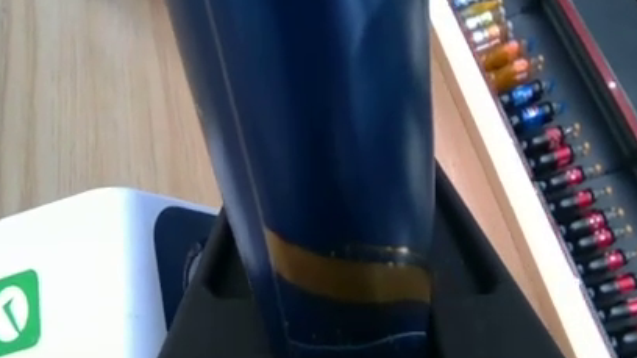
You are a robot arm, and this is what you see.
**Question:** What's farther from the viewpoint: pixel [520, 255] or the scanner box seen at [55, 304]? Return JSON.
**Answer:** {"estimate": "pixel [520, 255]"}

**Question:** Distance of the scanner box seen at [55, 304] relative to pixel [225, 300], in m? Return JSON.
**Answer:** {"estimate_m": 0.051}

**Question:** Find the depth of pixel [67, 208]. Give it in m. Return JSON.
**Answer:** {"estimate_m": 0.114}

**Question:** what depth is pixel [124, 225] at
Give it in m. Return JSON.
**Answer:** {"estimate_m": 0.112}

**Question:** what depth is pixel [71, 279] at
Give it in m. Return JSON.
**Answer:** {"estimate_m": 0.108}

**Question:** What's the camera depth reading for pixel [534, 243], in m? Return JSON.
**Answer:** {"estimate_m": 0.340}

**Question:** Tell me which of pixel [225, 300] and pixel [158, 219] sits nearer to the lens. Return JSON.
**Answer:** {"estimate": "pixel [225, 300]"}

**Question:** Measure pixel [71, 279] to pixel [124, 225], straight line. Give it in m. Return JSON.
**Answer:** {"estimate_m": 0.016}

